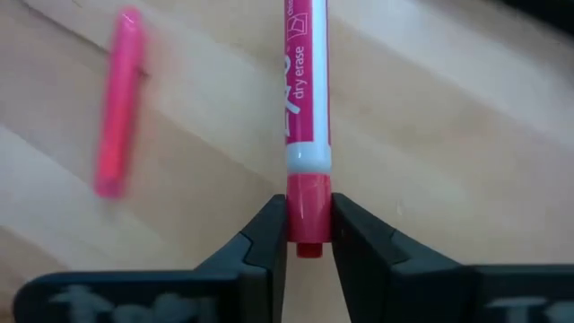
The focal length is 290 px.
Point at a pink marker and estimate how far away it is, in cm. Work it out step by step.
Location: (308, 135)
Opposite edges: (285, 129), (329, 128)
Apparent size = √((329 − 285)² + (129 − 128)²) = 44 px
Actual size ≈ 1.6 cm
Distance from the camera = focal length × actual size / apparent size = 290 × 1.6 / 44 = 10.5 cm
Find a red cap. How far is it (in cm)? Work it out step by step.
Location: (308, 185)
Opposite edges: (308, 173), (308, 257)
Apparent size = 257 − 173 = 84 px
Actual size ≈ 2.8 cm
Distance from the camera = focal length × actual size / apparent size = 290 × 2.8 / 84 = 9.7 cm
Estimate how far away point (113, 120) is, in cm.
12.6
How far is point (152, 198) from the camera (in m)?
0.128
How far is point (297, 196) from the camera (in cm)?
9.9
